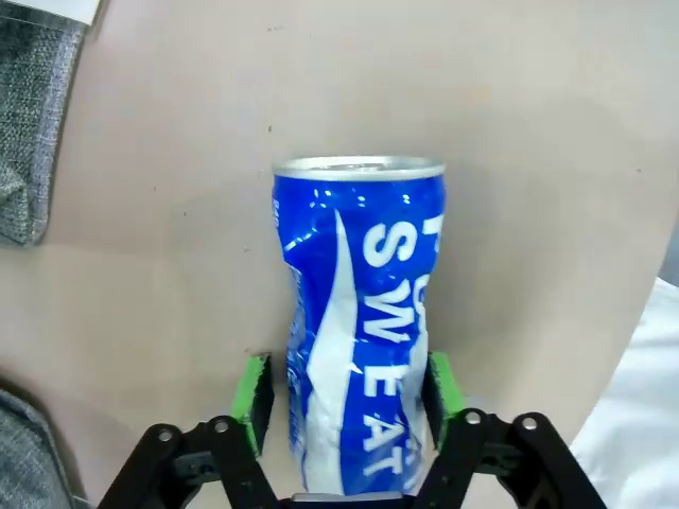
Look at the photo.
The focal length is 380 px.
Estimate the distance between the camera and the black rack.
I can't find the black rack in this picture.
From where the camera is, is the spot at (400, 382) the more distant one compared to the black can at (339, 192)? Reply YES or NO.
I can't see the black can here.
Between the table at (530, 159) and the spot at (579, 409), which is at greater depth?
the spot at (579, 409)
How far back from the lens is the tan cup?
I can't see the tan cup here.
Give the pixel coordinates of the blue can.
(360, 319)
